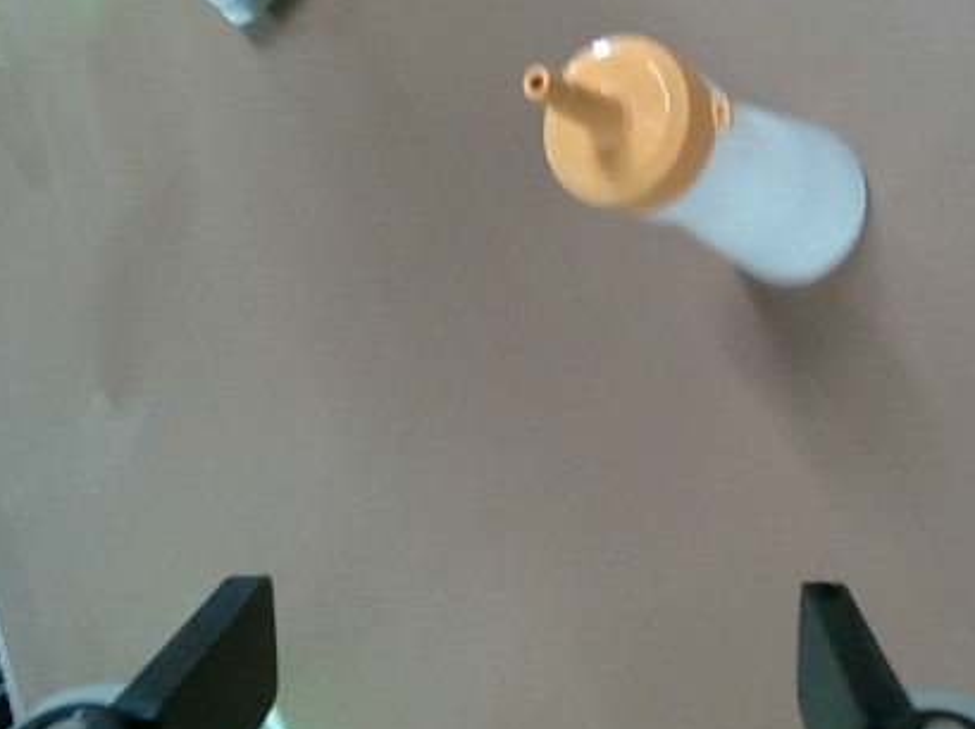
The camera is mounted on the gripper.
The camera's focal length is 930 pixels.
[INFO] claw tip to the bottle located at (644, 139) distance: 15.2 centimetres
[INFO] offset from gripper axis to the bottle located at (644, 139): right by 2.3 centimetres, up by 8.5 centimetres
